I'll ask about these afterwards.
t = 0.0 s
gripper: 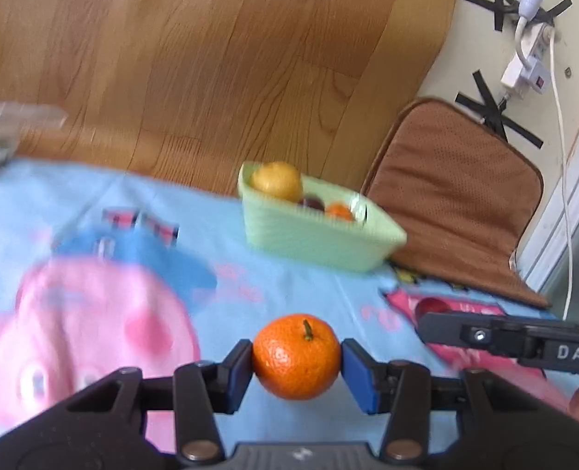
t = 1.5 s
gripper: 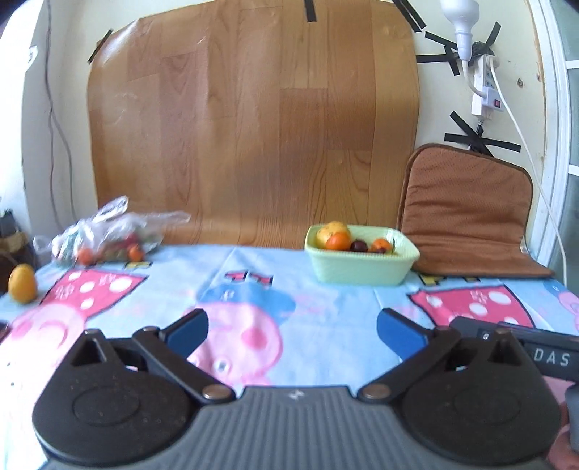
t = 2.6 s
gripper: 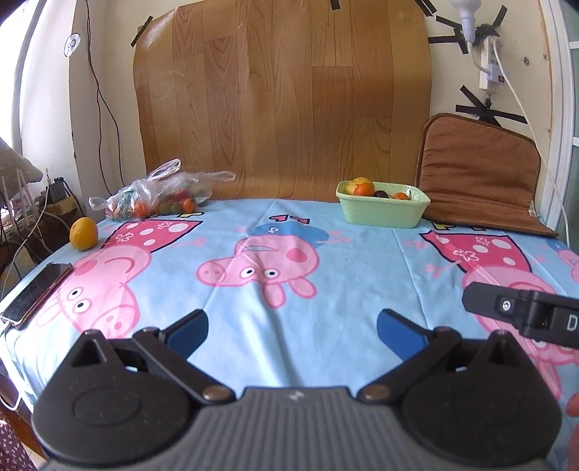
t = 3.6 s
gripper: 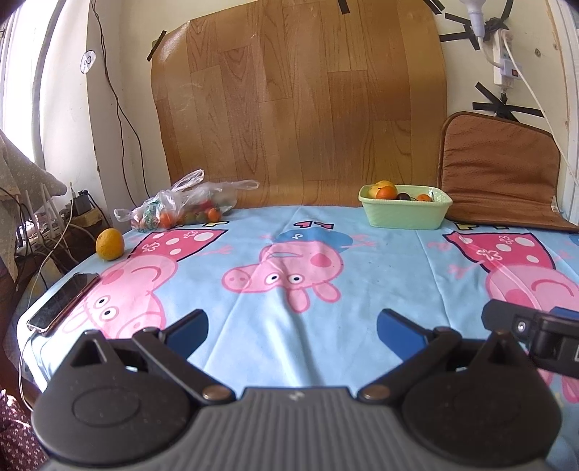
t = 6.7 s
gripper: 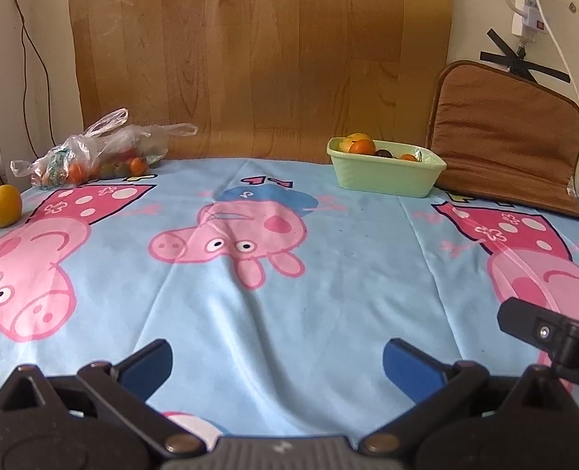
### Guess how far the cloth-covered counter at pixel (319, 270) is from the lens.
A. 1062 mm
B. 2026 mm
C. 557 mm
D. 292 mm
D

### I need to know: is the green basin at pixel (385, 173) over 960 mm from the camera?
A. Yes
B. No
B

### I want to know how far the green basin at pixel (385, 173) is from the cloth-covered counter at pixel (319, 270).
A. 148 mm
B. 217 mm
B

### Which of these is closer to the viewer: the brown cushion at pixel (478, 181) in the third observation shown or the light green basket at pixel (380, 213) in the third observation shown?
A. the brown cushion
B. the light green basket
B

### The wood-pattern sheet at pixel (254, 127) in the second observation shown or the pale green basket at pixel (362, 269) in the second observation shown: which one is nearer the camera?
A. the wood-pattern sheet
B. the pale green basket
B

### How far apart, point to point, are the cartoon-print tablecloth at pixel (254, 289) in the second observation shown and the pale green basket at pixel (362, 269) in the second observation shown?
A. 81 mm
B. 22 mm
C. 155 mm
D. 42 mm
C

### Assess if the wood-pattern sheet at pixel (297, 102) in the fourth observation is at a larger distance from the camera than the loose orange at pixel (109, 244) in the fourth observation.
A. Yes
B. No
A

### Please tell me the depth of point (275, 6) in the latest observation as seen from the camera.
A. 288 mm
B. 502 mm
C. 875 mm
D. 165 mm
B

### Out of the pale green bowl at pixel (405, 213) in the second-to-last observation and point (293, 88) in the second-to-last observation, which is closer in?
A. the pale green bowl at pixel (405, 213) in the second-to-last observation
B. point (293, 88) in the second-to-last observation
A

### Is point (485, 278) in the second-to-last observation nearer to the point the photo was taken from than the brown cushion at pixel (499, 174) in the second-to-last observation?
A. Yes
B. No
A

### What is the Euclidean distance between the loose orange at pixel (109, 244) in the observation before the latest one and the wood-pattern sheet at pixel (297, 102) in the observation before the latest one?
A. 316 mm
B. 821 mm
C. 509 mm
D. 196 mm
C

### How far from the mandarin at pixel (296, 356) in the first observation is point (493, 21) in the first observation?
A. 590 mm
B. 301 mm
A

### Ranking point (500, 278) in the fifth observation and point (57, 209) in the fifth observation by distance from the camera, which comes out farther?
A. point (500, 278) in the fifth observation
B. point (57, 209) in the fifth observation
B

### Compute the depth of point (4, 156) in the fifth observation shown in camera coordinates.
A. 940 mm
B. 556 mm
B

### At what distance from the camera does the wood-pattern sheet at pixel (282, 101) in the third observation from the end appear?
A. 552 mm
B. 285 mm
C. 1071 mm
A

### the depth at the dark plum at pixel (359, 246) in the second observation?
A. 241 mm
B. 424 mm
B

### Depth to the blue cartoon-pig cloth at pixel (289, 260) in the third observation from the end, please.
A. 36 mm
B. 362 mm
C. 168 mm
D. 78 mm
B

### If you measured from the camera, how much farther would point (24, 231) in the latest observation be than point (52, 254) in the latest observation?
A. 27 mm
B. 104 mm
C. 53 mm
C

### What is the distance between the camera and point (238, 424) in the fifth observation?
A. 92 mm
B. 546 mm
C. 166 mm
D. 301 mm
C

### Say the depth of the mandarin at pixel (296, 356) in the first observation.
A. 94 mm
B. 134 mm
B

